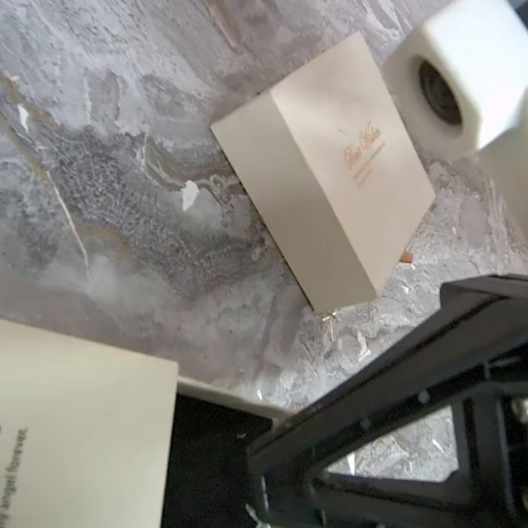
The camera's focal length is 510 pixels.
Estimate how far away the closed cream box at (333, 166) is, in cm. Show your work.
Actual size: about 8.9 cm
Opposite edges: (283, 78), (392, 269)
Apparent size = sqrt((392 - 283)^2 + (269 - 78)^2) = 220 px
Depth = focal length * actual size / apparent size = 510 * 8.9 / 220 = 20.6 cm
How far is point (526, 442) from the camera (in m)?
0.107
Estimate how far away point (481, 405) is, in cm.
11.5
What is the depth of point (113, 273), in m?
0.165
